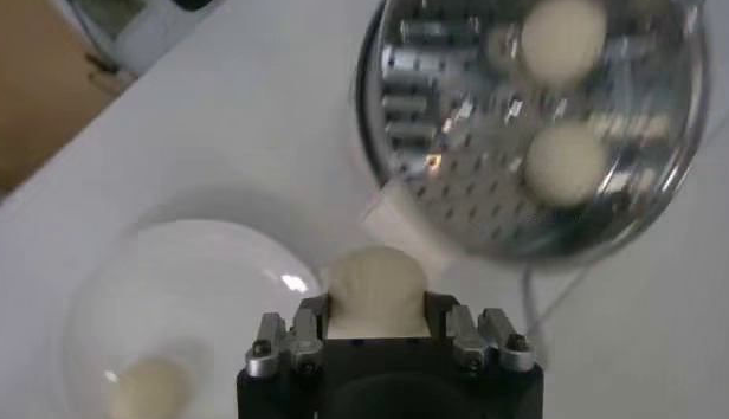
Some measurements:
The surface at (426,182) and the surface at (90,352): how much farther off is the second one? 86 millimeters
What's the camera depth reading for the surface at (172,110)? 459 millimeters
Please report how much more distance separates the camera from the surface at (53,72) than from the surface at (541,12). 698 millimeters
